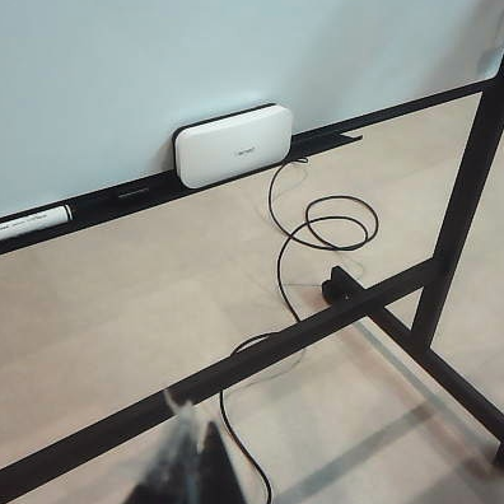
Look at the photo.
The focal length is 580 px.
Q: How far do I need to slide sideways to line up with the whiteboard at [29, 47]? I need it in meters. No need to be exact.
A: left: 0.16 m
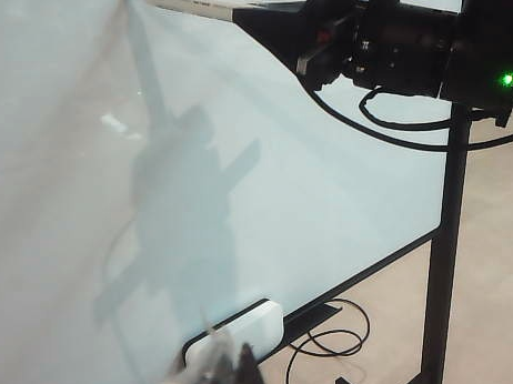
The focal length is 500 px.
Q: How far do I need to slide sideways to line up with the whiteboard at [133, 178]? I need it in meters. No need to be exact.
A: left: 0.13 m
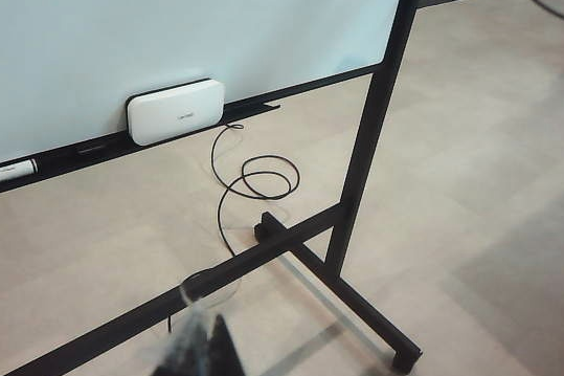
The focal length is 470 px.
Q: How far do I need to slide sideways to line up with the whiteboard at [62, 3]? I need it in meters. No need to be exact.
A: left: 0.18 m
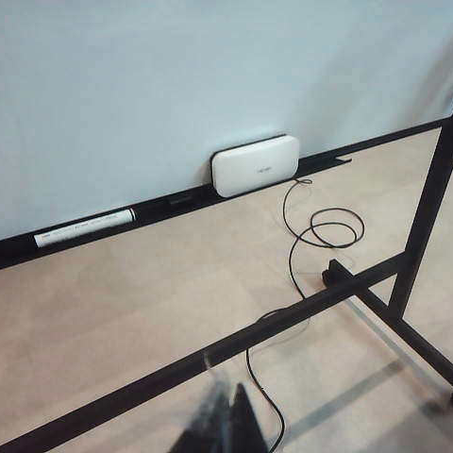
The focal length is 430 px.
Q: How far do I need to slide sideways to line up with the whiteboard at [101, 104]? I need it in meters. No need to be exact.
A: left: 0.17 m
